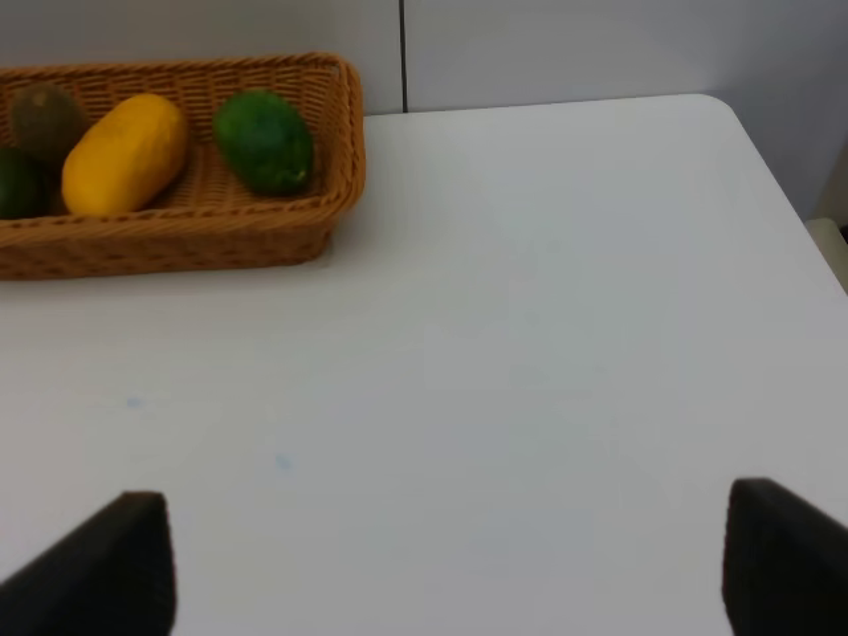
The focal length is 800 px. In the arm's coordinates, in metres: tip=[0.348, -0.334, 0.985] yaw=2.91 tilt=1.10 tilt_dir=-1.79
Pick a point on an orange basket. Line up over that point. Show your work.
Orange basket: at (174, 244)
Going straight down, the gripper lands: below the image
Gap right in the image ≈ -0.170 m
Gap up in the image ≈ 0.320 m
Image right, in the arm's axes = (cos(yaw), sin(yaw)) = (cos(2.91), sin(2.91)) = (-0.973, 0.230)
Image up, in the arm's axes = (-sin(yaw), cos(yaw)) = (-0.230, -0.973)
Move = gap right × image right + gap up × image up = -0.170 × (-0.973, 0.230) + 0.320 × (-0.230, -0.973) = (0.092, -0.350) m
Goal = tip + move = (0.348, -0.334) + (0.092, -0.350) = (0.440, -0.684) m
Length of the move = √(0.092² + (-0.350)²) = 0.362 m
Lined up to begin with (within 0.02 m)? 0.362 ≥ 0.02, so no
